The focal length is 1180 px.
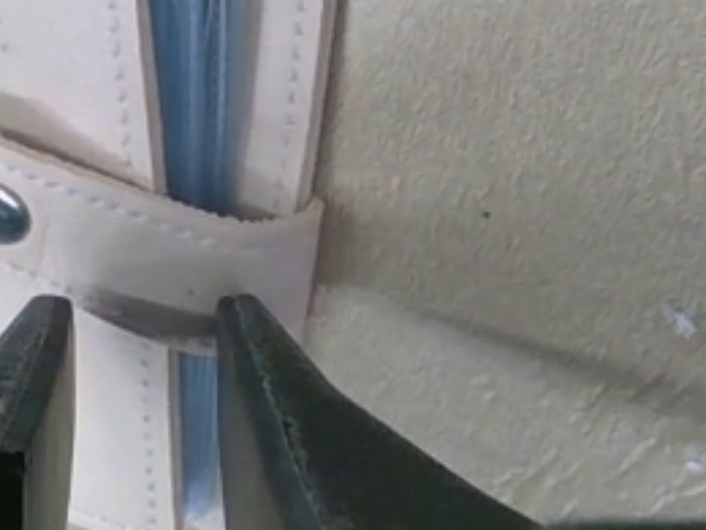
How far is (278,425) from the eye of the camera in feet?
0.331

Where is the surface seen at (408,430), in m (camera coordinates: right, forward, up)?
(0.007, 0.169, -0.023)

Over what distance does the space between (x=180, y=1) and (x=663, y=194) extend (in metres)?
0.059

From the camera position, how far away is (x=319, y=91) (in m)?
0.144

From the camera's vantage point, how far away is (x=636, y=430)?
0.154 meters

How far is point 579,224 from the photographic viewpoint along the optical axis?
144 mm

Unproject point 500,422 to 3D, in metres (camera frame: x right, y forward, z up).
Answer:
(0.019, 0.162, -0.020)

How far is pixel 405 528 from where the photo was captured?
7.9 cm

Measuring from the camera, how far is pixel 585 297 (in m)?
0.148

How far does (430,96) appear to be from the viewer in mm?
143

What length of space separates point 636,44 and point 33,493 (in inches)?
3.09

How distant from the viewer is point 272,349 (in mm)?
123

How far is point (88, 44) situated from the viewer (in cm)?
13.7

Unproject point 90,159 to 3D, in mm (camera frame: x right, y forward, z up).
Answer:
(-33, 147, 13)

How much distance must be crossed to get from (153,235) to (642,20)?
0.062 meters

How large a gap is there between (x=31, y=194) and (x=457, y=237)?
5.5 centimetres
